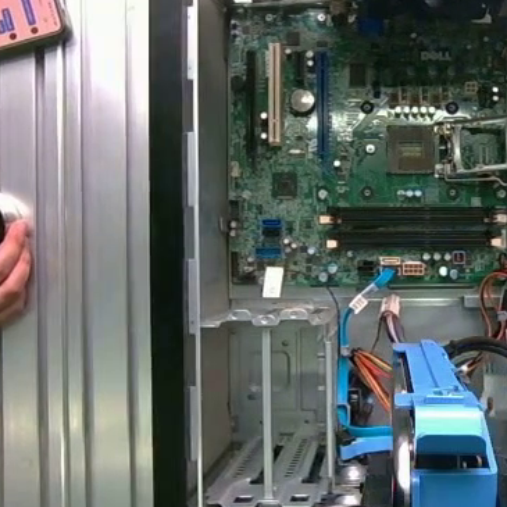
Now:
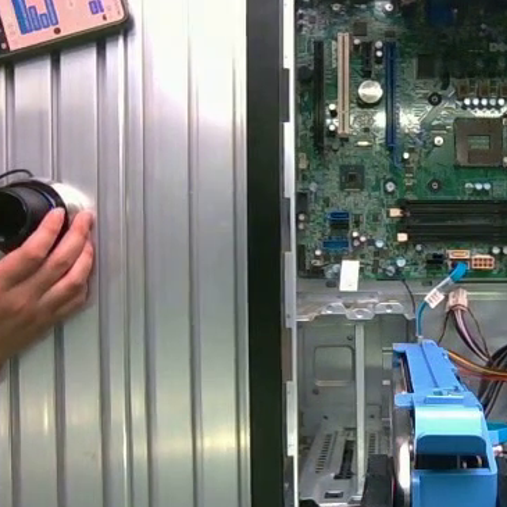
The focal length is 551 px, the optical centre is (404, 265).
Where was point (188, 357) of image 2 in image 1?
[125, 363]
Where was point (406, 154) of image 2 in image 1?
[337, 162]
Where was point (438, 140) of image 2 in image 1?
[370, 148]
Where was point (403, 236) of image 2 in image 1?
[333, 243]
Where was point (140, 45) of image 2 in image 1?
[78, 55]
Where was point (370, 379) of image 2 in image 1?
[304, 385]
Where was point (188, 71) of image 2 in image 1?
[125, 81]
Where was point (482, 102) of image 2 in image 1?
[413, 110]
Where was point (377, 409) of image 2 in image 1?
[312, 414]
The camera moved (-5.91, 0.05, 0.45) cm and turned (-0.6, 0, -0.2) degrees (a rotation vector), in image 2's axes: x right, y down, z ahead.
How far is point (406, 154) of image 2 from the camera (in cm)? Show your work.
Same point in image 1: (337, 162)
Lens distortion: small
Corrected for the turn = (337, 162) rotated by (0.6, 0, 0.2) degrees = (337, 156)
Parallax in x = 337 - 406 = -69 px
Pixels from centre = 337 - 404 = -67 px
Depth = (focal length * move right - pixels from centre * move ahead) / parallax = (551 * (-5.91) - (-67) * 0.45) / (-69) = (-3256.41 - (-30.15)) / (-69) = -3226.26 / (-69) = 46.8 cm
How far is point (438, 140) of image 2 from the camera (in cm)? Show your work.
Same point in image 1: (370, 148)
Lens distortion: small
Corrected for the turn = (370, 148) rotated by (0.6, 0, 0.2) degrees = (370, 142)
Parallax in x = 370 - 438 = -68 px
Pixels from centre = 370 - 404 = -34 px
Depth = (focal length * move right - pixels from centre * move ahead) / parallax = (551 * (-5.91) - (-34) * 0.45) / (-68) = (-3256.41 - (-15.3)) / (-68) = -3241.11 / (-68) = 47.7 cm
